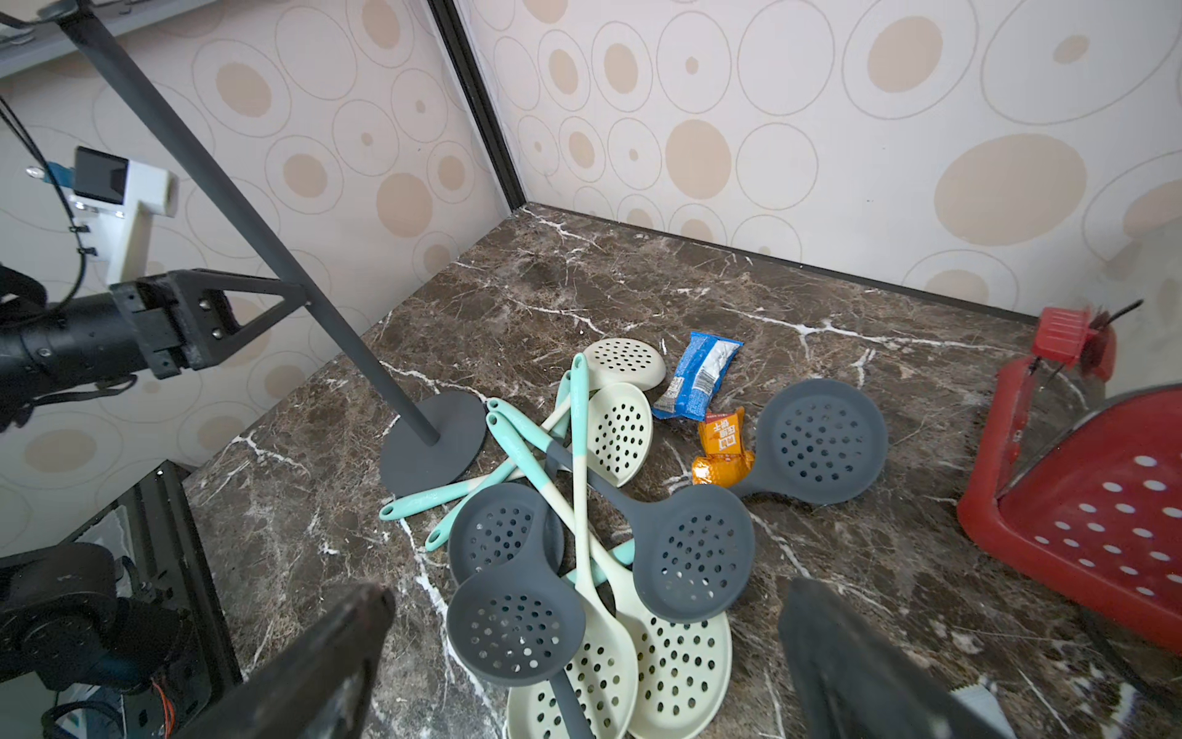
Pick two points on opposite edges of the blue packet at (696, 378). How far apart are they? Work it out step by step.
True span: about 4.7 cm
Endpoints: (676, 368), (717, 389)
Apparent span = sqrt((717 - 676)^2 + (389 - 368)^2) = 46 px
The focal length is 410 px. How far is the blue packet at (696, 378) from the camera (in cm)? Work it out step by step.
Distance = focal length * true span / apparent span = 410 * 4.7 / 46 = 41.9 cm
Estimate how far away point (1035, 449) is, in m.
0.261
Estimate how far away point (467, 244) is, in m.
0.877
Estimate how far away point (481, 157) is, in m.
0.839
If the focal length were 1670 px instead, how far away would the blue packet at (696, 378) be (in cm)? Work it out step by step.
Distance = focal length * true span / apparent span = 1670 * 4.7 / 46 = 170.6 cm
